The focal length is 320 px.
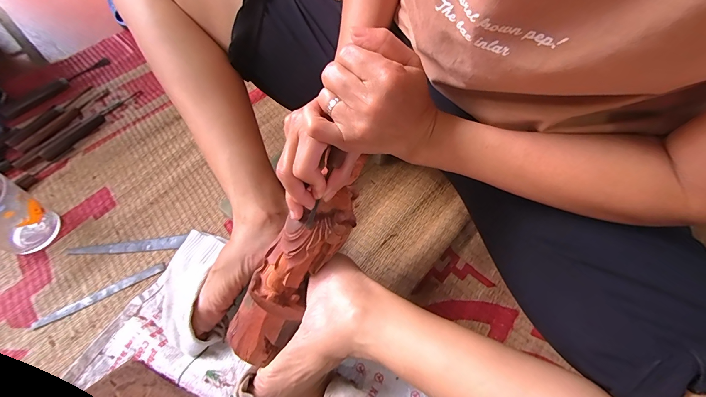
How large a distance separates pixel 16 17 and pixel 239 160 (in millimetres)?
807

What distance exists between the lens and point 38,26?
71.5 cm

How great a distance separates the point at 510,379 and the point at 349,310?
0.151m

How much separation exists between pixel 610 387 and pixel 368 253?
0.289 metres

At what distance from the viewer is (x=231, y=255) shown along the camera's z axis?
38.2 centimetres

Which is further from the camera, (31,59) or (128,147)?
(31,59)

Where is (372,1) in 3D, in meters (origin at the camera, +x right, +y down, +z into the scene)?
(0.020, -0.204, 0.329)

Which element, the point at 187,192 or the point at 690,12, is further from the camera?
the point at 187,192

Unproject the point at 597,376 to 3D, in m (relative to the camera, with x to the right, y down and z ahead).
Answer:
(0.199, 0.144, 0.258)

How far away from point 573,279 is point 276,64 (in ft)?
1.281

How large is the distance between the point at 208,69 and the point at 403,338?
14.74 inches

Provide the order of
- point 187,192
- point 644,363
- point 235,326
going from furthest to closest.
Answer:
point 187,192, point 235,326, point 644,363

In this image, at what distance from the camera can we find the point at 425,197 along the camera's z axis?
512 millimetres

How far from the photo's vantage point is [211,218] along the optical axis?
1.626ft

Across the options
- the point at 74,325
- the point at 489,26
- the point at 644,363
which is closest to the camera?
the point at 489,26

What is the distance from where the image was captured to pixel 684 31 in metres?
0.144

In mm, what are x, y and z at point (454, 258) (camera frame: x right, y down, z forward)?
(151, 89, 471)

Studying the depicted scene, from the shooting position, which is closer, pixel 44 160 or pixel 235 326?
pixel 235 326

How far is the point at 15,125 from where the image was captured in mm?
556

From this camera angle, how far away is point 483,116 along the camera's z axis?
0.928 feet

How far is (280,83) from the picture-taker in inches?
15.93

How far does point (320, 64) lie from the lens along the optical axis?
0.399 meters

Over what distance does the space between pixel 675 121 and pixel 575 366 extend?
0.217m
